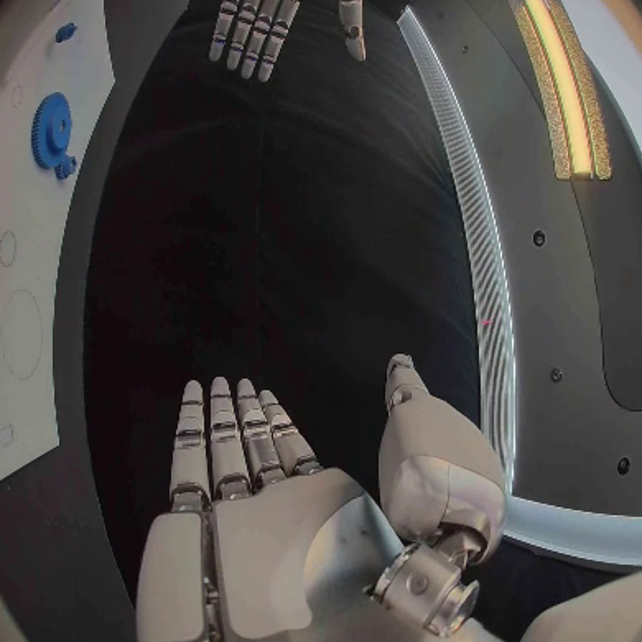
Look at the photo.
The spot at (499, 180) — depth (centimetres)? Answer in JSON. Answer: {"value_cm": 106}
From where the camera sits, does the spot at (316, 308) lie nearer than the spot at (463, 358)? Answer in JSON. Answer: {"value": true}
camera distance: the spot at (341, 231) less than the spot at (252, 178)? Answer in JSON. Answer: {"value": false}
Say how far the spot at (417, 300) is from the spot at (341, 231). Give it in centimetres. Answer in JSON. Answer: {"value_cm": 40}
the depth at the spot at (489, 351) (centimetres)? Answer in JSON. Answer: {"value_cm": 101}
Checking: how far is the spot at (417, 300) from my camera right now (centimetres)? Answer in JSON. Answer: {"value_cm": 90}
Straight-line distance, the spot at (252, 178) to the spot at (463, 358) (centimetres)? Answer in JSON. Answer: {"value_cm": 114}
